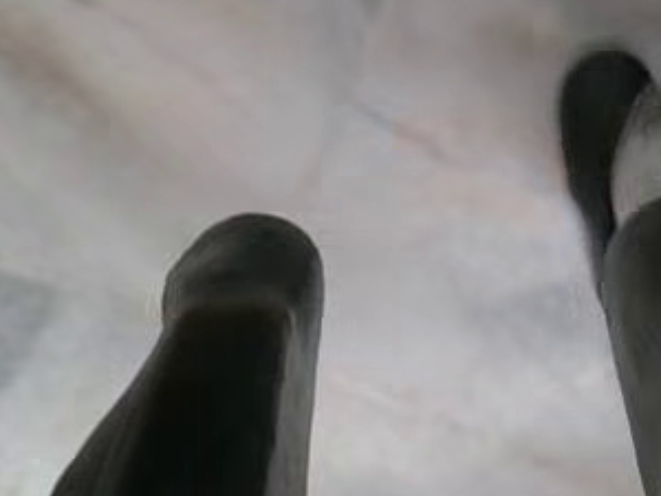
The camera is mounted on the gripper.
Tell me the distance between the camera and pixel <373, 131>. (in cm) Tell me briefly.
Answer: 58.4 cm, roughly.
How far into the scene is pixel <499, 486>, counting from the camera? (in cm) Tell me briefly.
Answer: 64.6 cm or so.
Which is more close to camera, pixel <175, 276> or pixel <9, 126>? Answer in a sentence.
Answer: Pixel <175, 276> is closer to the camera.
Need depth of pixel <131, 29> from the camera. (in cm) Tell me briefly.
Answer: Somewhere near 58.1 cm.
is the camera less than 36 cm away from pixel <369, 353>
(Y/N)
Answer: N
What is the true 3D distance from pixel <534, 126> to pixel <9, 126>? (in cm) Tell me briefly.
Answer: Best guess: 34.4 cm.
